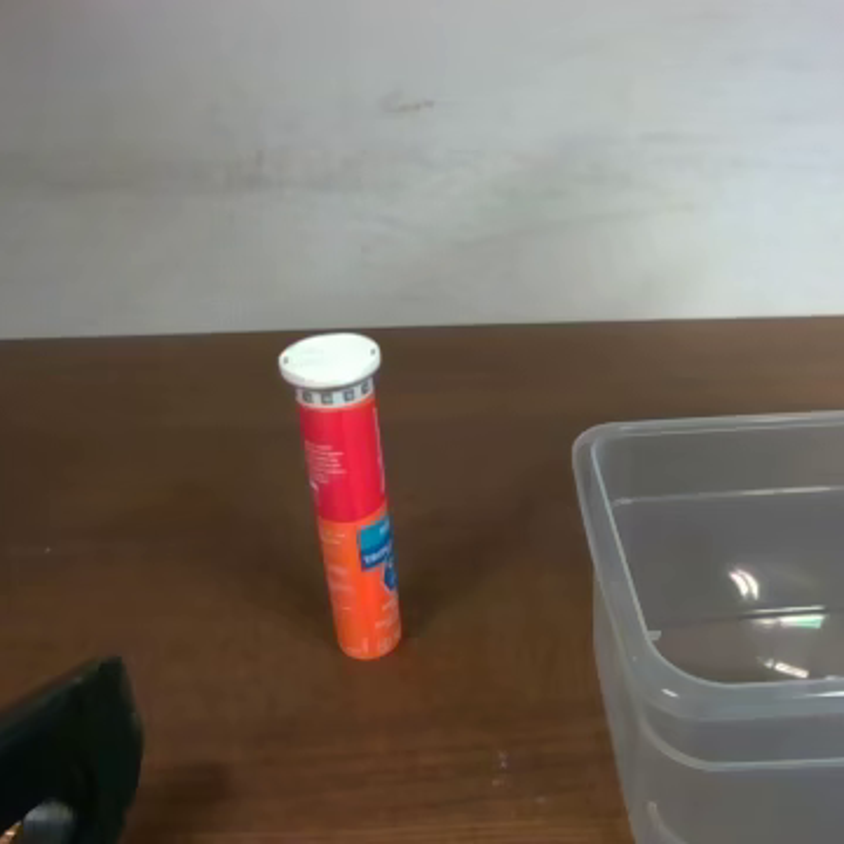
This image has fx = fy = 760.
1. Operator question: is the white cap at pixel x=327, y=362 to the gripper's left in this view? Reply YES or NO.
YES
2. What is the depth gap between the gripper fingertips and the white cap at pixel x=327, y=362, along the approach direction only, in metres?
Roughly 0.175 metres.
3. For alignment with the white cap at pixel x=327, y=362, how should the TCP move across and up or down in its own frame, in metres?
Aligning the claw with the white cap at pixel x=327, y=362 in the gripper frame takes 0.064 metres left and 0.024 metres down.
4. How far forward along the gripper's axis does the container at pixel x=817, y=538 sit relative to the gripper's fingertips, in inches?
Looks like 7.8 inches.
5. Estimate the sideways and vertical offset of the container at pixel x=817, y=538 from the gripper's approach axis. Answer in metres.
It's 0.129 metres right and 0.114 metres down in the gripper's frame.
